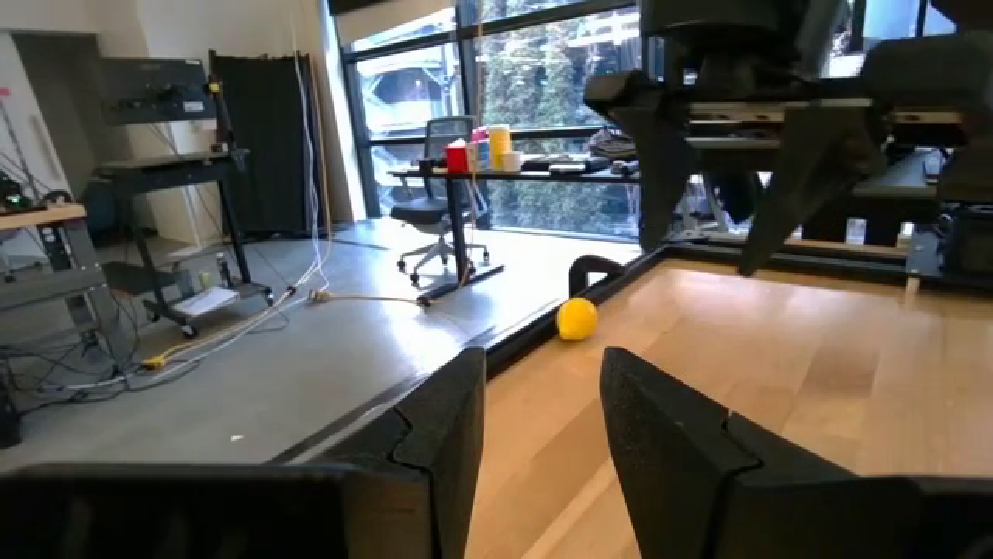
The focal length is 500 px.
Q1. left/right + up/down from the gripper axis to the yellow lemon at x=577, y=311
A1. 6.8 cm right / 14.9 cm down

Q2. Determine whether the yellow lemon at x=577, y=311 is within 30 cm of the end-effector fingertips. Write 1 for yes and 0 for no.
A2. 0

